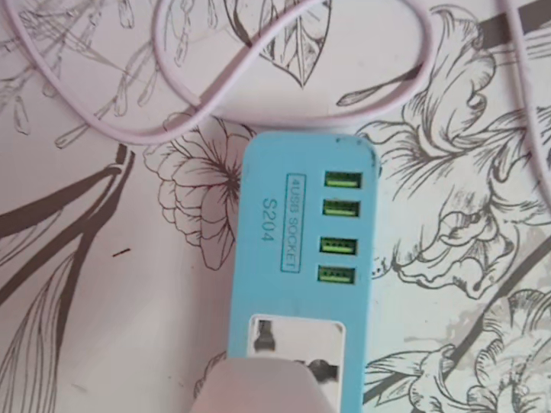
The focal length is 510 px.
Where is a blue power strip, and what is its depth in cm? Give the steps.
Location: (309, 177)
Edges: (234, 280), (370, 290)
Span in pixels = sqrt((370 - 234)^2 + (290 - 280)^2) = 136 px
Actual span: about 4.8 cm
Depth = focal length * actual span / span in pixels = 510 * 4.8 / 136 = 18.0 cm
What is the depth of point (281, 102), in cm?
21.5
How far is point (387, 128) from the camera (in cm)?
20.8
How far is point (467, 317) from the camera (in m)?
0.200
